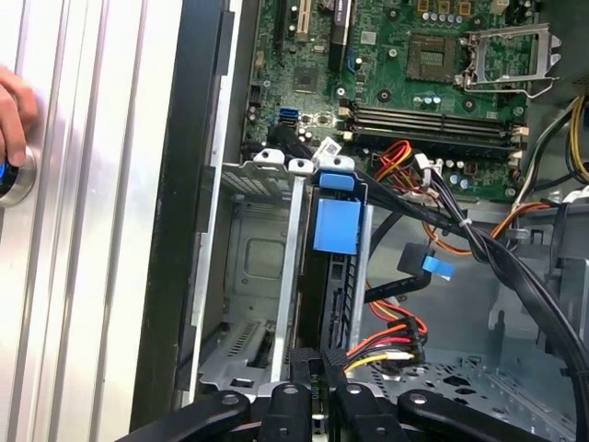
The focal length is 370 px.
The silver ribbed metal counter at [101, 230] from the point at [553, 193], distance? Round it. Reply in plain English. Answer: Between the silver ribbed metal counter at [101, 230] and the point at [553, 193], the distance is 42 centimetres.
Distance of the point at [137, 262] from the lens? Round it. Reply in plain English. Answer: In camera coordinates, the point at [137, 262] has a depth of 35 centimetres.
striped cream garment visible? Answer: no
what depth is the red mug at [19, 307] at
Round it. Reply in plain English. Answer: The camera can't see the red mug from here.
Based on this photo, what's the distance between the point at [34, 226] and the point at [86, 174]? Round it. Reply in plain English. Answer: In the real scene, the point at [34, 226] and the point at [86, 174] are separated by 7 centimetres, point to point.
